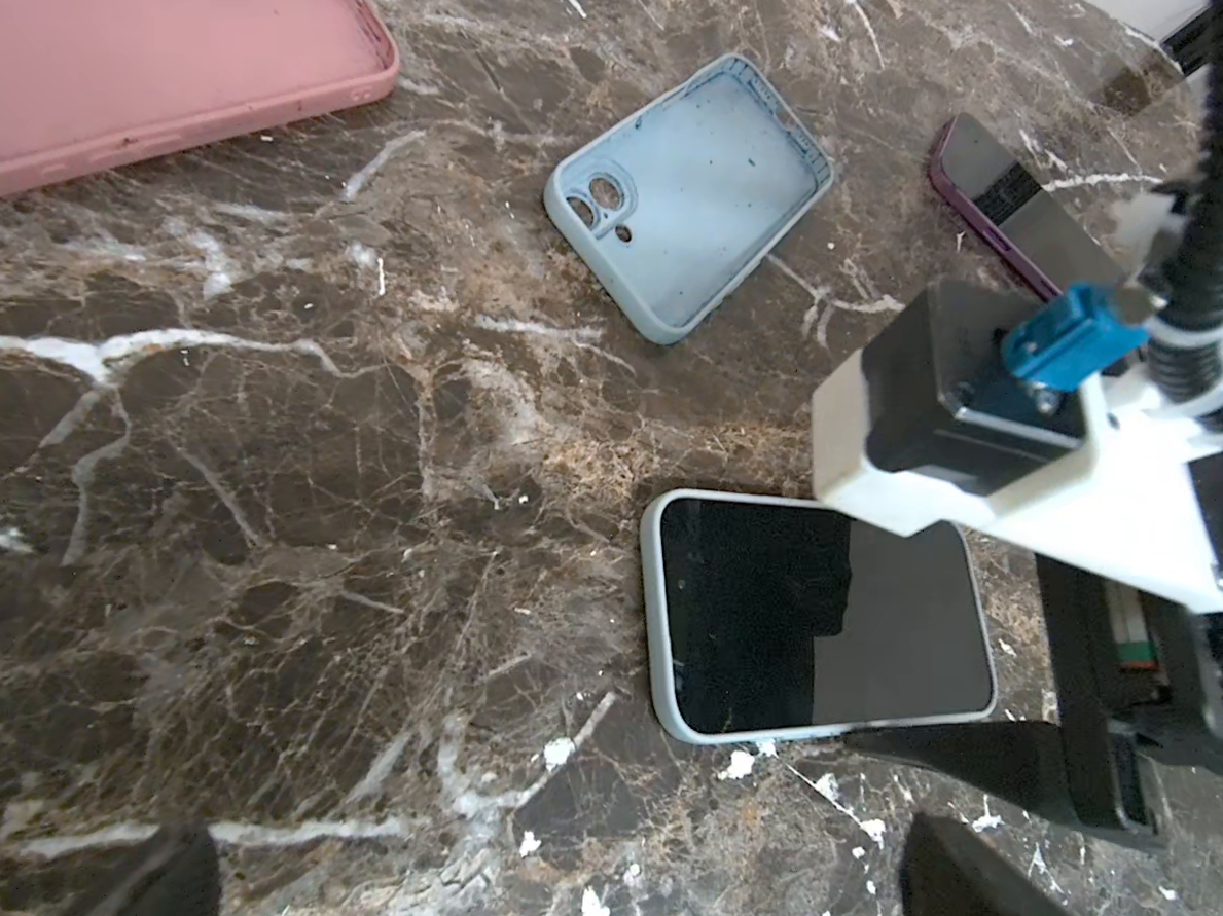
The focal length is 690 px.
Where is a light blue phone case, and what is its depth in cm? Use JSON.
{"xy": [695, 194], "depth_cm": 28.9}
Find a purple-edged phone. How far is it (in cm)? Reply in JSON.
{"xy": [994, 194], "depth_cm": 38.3}
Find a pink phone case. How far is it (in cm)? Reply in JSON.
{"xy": [65, 45], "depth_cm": 19.5}
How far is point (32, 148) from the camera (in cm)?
18.3
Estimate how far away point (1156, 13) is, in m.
0.618
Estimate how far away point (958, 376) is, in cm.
12.8
